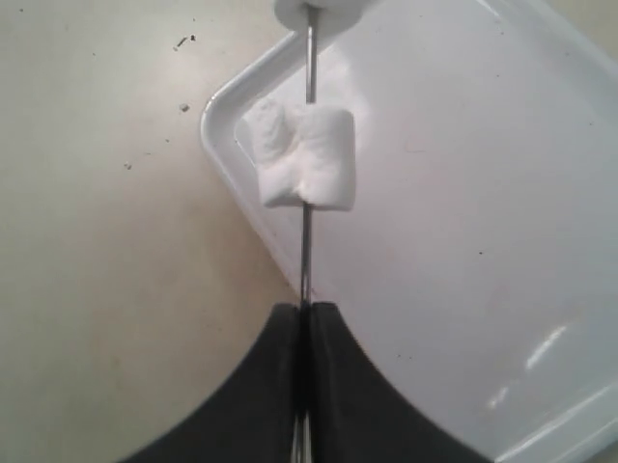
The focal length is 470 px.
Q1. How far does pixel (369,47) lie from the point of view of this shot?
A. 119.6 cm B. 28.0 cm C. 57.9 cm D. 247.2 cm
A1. B

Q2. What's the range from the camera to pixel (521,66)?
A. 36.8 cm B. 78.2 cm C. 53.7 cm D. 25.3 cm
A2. D

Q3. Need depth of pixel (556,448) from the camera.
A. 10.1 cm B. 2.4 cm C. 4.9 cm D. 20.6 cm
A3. D

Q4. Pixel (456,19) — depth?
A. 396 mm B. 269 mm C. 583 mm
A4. B

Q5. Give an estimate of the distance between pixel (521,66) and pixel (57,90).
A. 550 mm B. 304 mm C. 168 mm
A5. B

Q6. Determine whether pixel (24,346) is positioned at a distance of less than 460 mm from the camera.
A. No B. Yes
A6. B

